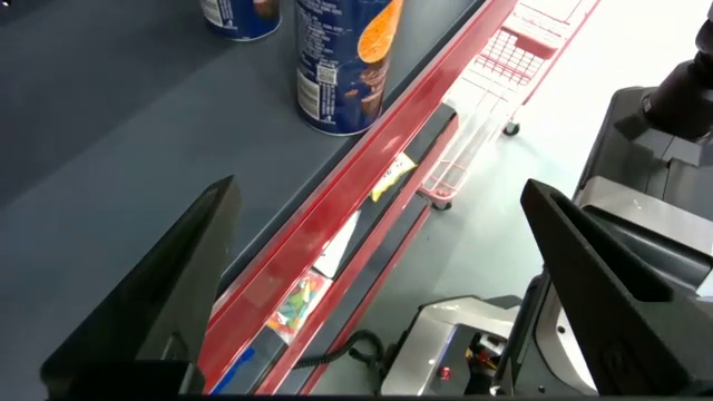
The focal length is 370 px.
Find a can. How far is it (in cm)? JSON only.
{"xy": [345, 28], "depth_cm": 20.1}
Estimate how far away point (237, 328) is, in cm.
21.6
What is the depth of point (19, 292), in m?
0.201
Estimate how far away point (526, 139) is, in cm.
163.6
